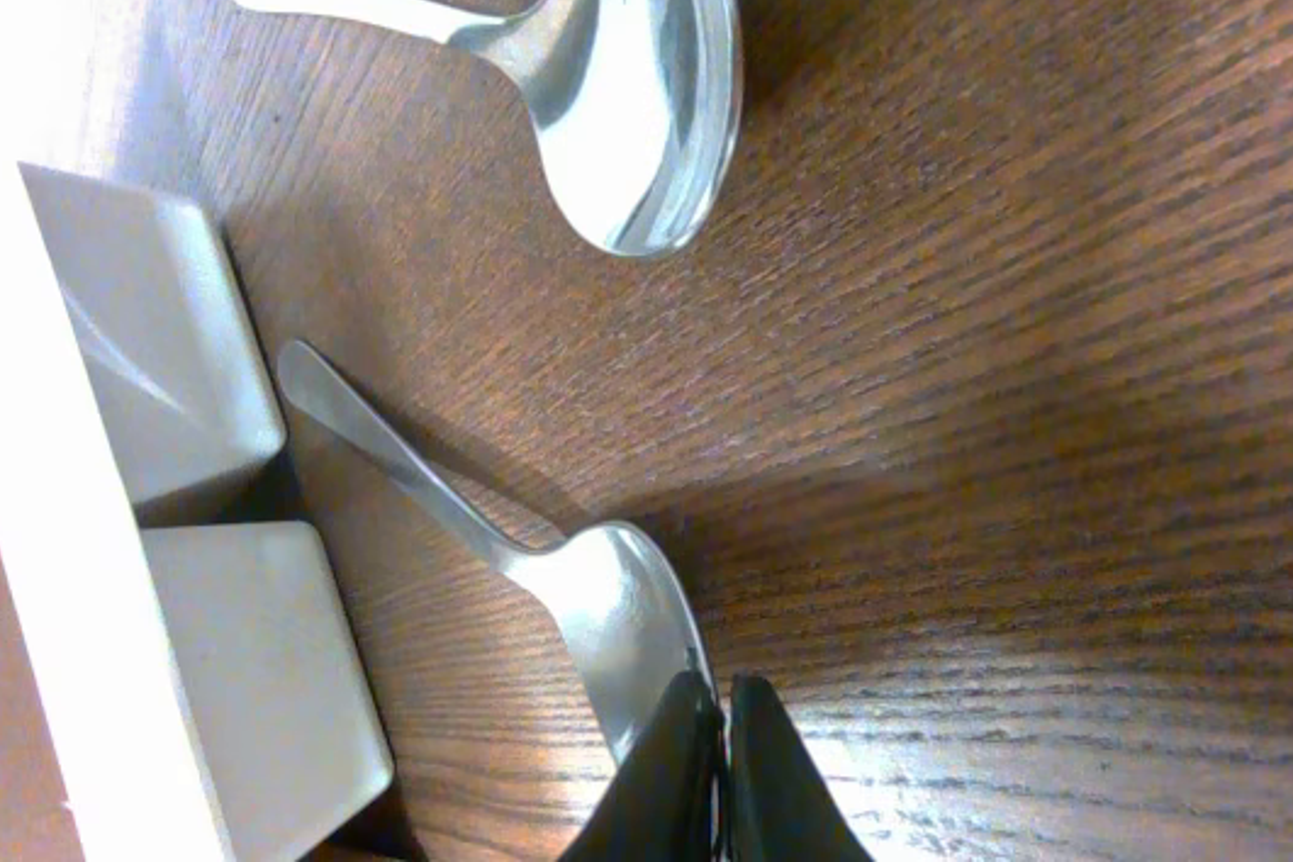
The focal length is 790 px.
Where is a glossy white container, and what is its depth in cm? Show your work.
Position in the image: (142, 264)
Edges: (114, 185), (221, 506)
Span in the image = √((221 − 114)² + (506 − 185)²) = 338 px
Actual span ≈ 9.2 cm
Depth = focal length × actual span / span in the image = 790 × 9.2 / 338 = 21.5 cm
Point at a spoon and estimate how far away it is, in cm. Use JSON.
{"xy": [622, 59], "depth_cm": 10.3}
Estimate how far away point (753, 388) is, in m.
0.108
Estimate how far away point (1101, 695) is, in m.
0.083
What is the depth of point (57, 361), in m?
0.183
